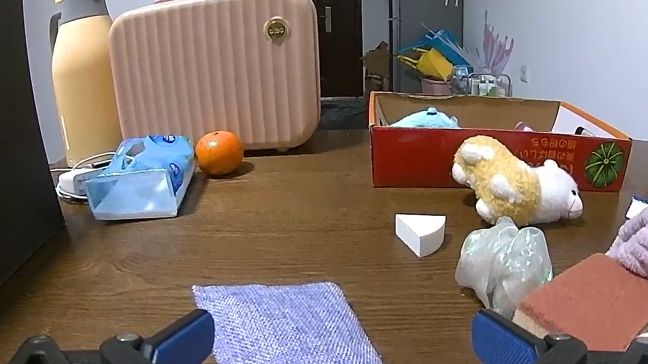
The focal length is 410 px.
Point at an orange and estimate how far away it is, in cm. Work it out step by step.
Pixel: (220, 152)
Edge pixels: (215, 130), (223, 177)
Apparent span = √((223 − 215)² + (177 − 130)²) = 48 px
Real span ≈ 6.1 cm
Depth = focal length × real span / apparent span = 410 × 6.1 / 48 = 52.1 cm
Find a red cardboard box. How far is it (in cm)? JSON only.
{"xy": [415, 158], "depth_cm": 42.9}
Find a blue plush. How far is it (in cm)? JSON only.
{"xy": [425, 119], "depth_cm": 41.8}
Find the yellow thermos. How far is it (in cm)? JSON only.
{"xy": [82, 68], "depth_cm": 50.1}
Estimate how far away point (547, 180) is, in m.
0.34
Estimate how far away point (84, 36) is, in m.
0.49
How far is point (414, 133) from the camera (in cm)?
41.6
